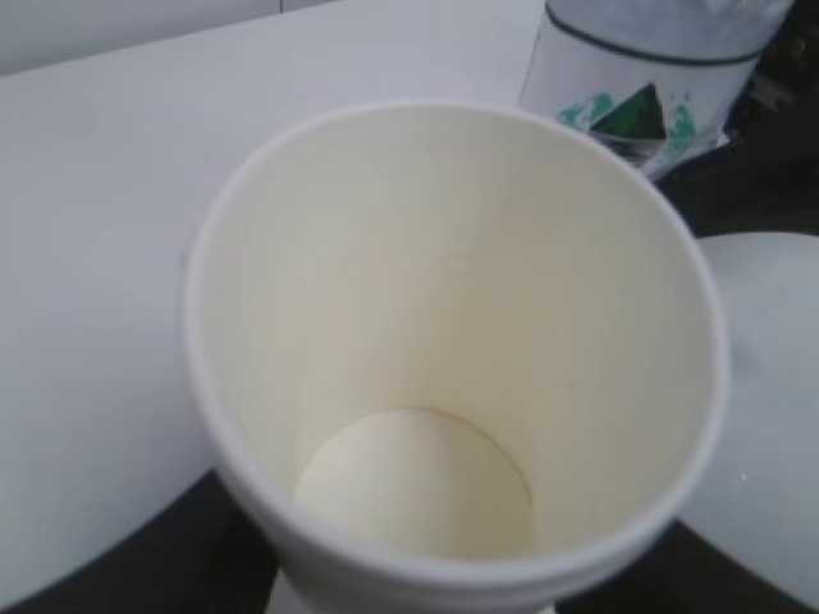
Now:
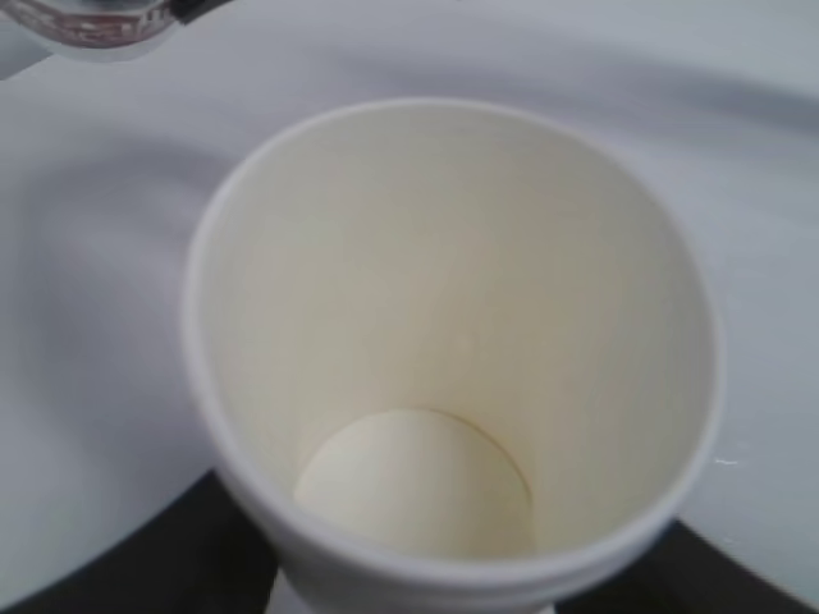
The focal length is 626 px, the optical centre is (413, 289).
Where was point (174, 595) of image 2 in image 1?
on the gripper
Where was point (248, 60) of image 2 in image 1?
[341, 83]
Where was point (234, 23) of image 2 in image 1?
[337, 57]
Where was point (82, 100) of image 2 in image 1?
[201, 75]
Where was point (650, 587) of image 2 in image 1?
on the gripper
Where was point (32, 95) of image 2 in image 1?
[163, 62]
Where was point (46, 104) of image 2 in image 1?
[172, 70]
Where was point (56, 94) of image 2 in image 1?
[182, 66]
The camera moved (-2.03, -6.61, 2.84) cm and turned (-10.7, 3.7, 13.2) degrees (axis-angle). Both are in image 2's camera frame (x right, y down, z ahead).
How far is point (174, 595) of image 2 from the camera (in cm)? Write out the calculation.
Same point in image 1: it moves with the camera, so can't triangulate
Depth ≈ 6.7 cm
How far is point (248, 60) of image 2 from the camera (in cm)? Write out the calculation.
Same point in image 1: (341, 83)
Lens distortion: small
With the camera's turn undone = (341, 83) rotated by (10.7, -3.7, -13.2) degrees = (228, -30)
Disparity in y = -30 − 60 = -90 px
Pixels from centre = -30 − 289 = -319 px
Depth = (focal length × move down − pixels from centre × move ahead) ÷ disparity = (626 × (-6.61) − (-319) × 2.84) ÷ (-90) = (-4137.86 − (-905.96)) ÷ (-90) = -3231.9 ÷ (-90) = 35.9 cm
